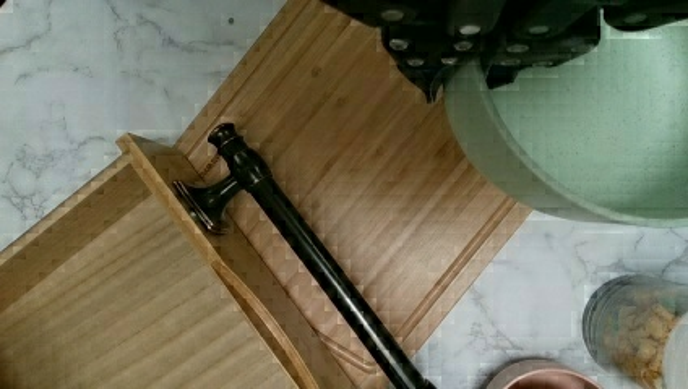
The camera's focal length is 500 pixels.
Give the pixel coordinates of a marble counter.
(80, 65)
the depth at the cutting board located at (365, 187) in inches?
18.3 in
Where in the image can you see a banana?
can't see any banana
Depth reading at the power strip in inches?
no power strip in this image
does the surface at (203, 120) sit further than 8 in away from the lens
yes
Find a cereal jar. Give the pixel, then the depth in inches.
(636, 329), 14.6 in
i need the depth for the surface at (641, 146)
I need it in inches.
7.6 in
